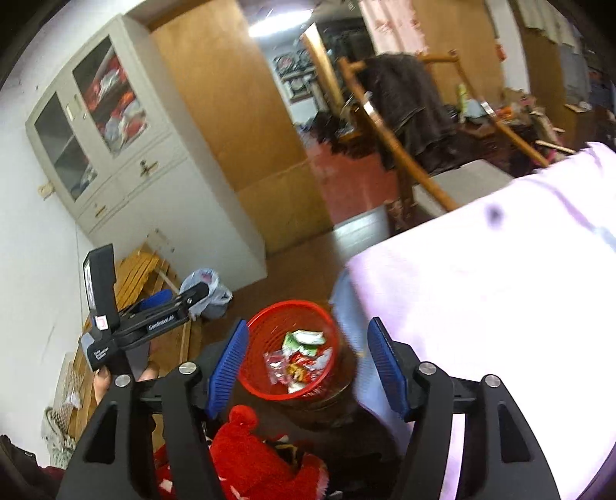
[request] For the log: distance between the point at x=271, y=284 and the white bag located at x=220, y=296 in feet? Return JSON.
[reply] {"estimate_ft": 1.0}
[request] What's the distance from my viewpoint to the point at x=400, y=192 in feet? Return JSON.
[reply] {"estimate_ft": 2.2}
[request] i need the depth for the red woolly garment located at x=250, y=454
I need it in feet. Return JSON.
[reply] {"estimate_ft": 0.9}
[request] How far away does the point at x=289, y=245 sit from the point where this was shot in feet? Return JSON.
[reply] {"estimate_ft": 5.8}
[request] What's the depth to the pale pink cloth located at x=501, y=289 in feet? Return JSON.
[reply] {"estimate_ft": 0.5}
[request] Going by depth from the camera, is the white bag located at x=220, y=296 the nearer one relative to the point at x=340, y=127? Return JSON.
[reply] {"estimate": true}
